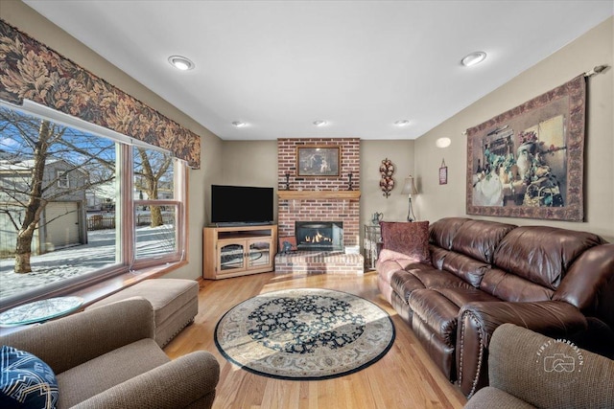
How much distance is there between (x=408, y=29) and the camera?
1.50m

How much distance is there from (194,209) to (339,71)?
8.74 feet

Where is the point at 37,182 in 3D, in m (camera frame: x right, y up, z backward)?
(-1.88, 0.15, -1.55)

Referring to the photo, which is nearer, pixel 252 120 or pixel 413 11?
pixel 413 11

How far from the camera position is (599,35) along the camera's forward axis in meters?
1.49

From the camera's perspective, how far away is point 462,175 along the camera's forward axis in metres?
2.86

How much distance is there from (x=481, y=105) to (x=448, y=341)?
2532mm

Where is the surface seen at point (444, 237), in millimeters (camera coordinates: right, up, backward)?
(1656, -392, -2668)

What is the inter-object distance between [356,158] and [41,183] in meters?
3.81

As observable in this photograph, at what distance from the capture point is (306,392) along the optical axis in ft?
4.62

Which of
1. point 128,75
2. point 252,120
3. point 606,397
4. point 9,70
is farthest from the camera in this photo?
point 252,120

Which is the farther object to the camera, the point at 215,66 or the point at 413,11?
the point at 215,66

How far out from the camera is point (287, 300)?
2662 mm

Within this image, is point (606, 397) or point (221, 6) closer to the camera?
point (606, 397)

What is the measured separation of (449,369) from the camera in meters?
1.44

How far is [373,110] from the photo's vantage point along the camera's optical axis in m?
2.85

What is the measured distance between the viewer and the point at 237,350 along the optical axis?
1.80 meters

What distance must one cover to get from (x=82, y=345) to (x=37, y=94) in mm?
1414

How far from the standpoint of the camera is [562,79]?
1.71 m

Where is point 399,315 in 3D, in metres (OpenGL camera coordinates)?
(0.95, -1.14, -2.28)

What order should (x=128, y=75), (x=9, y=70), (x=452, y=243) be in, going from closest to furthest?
(x=9, y=70) → (x=128, y=75) → (x=452, y=243)

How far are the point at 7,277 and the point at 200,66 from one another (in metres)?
2.00

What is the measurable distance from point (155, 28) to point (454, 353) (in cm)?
291
